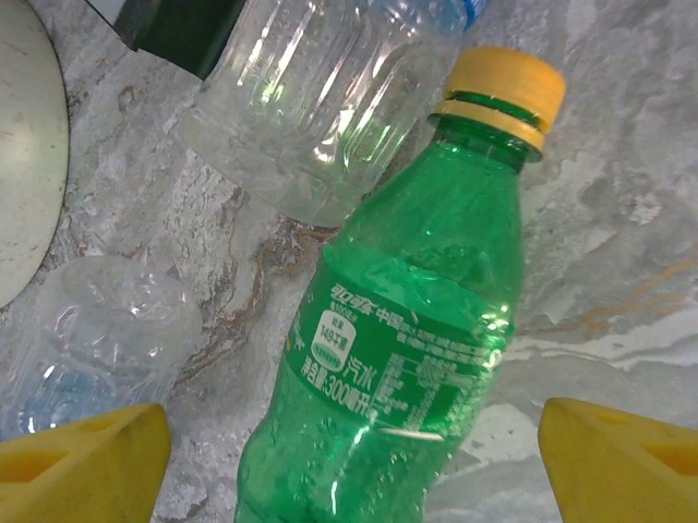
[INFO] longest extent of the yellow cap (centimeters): 3
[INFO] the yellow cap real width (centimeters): 2
